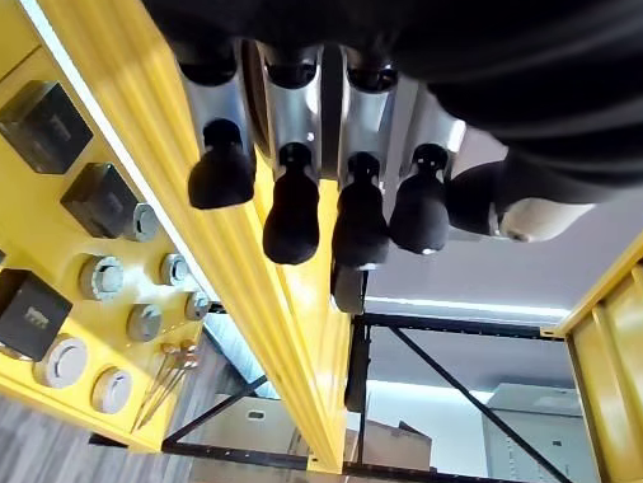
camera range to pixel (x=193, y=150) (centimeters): 17
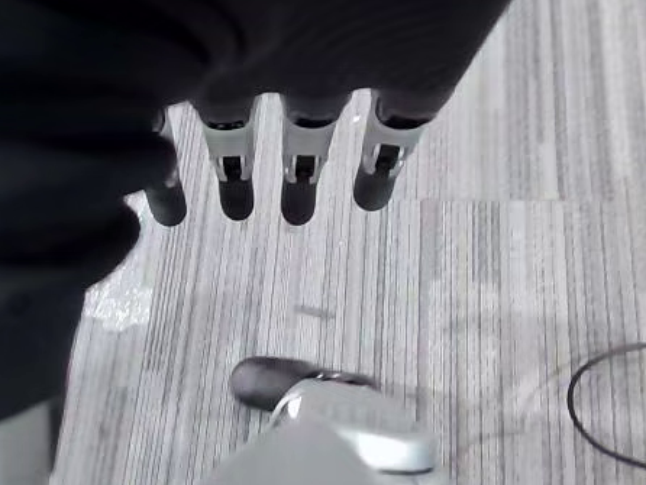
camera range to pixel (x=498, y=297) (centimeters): 64
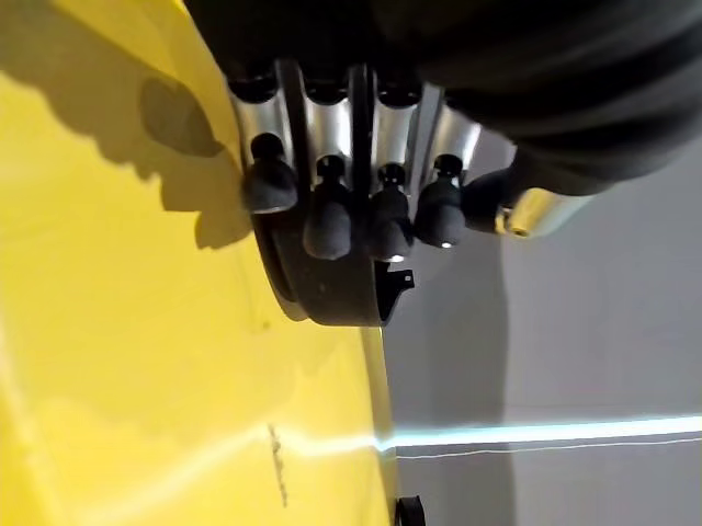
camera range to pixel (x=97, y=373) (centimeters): 6
